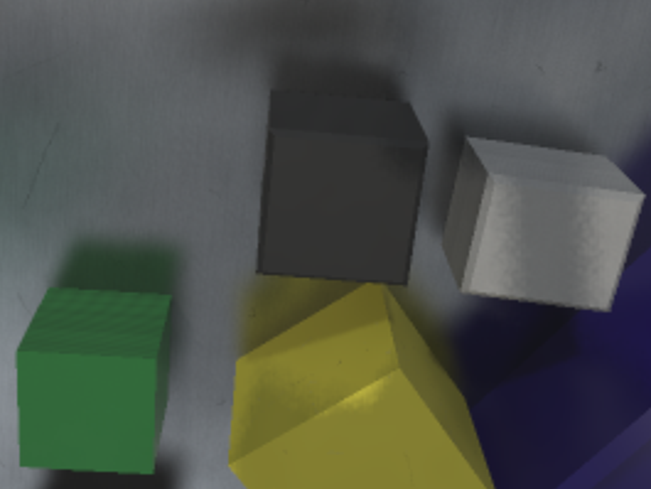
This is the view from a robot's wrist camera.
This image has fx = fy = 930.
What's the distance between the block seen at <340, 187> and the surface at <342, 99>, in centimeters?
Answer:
3.1 cm
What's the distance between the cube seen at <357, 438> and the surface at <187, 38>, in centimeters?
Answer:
9.7 cm
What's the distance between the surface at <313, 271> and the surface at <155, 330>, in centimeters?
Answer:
4.5 cm
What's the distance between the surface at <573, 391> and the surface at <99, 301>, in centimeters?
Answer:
11.7 cm
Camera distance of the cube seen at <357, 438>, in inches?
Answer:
8.1 in
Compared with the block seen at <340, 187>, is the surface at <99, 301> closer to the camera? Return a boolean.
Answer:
False
